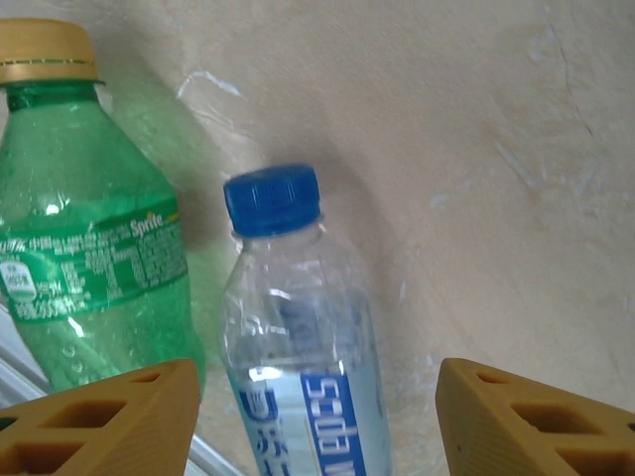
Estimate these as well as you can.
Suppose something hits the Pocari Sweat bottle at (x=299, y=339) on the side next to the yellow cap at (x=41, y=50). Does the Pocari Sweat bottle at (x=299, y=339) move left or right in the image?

right

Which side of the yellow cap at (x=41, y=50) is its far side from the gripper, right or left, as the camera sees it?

left

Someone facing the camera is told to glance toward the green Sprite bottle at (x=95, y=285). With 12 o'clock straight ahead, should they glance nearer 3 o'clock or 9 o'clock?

3 o'clock

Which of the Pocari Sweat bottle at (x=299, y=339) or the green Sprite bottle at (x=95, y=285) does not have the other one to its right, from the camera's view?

the Pocari Sweat bottle

